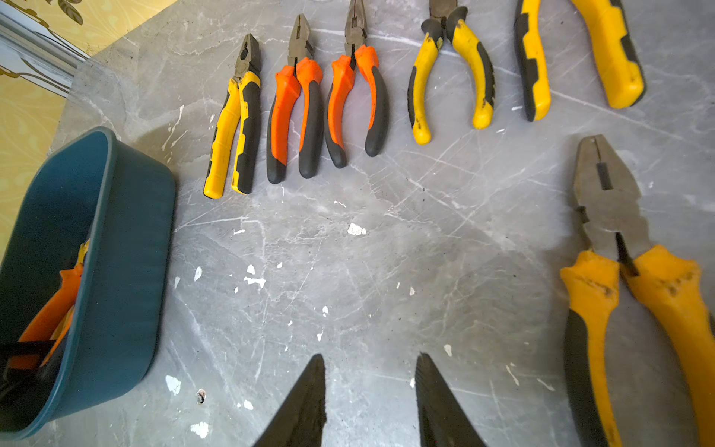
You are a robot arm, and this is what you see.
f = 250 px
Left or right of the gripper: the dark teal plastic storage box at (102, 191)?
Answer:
left
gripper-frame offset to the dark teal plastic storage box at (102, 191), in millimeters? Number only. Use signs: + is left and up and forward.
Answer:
(+213, +20, +127)
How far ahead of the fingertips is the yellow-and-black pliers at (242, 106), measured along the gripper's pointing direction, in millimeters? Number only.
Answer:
211
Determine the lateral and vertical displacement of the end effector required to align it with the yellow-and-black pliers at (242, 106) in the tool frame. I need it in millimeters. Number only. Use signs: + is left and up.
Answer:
(+126, +75)
